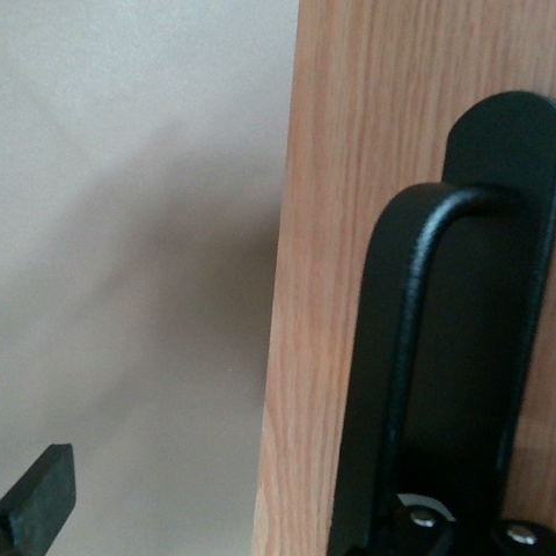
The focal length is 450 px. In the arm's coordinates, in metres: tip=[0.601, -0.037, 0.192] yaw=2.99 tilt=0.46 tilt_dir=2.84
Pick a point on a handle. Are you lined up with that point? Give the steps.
Handle: pixel (408, 346)
Spot straight below the gripper: (104, 301)
Error right in the image: about 0.020 m
Error up in the image: about 0.053 m (measured parallel to the ground, though from here the point appears below the landing spot)
Image right, in the arm's axes = (cos(yaw), sin(yaw)) = (cos(2.99), sin(2.99)) = (-0.989, 0.151)
Image up, in the arm's axes = (-sin(yaw), cos(yaw)) = (-0.151, -0.989)
Move = error right * image right + error up * image up = 0.020 * (-0.989, 0.151) + 0.053 * (-0.151, -0.989) = (-0.028, -0.049) m
Goal = tip + move = (0.601, -0.037) + (-0.028, -0.049) = (0.573, -0.086) m
Length of the move = sqrt((-0.028)^2 + (-0.049)^2) = 0.056 m
Lined up (within 0.02 m)? 0.056 >= 0.02, so no
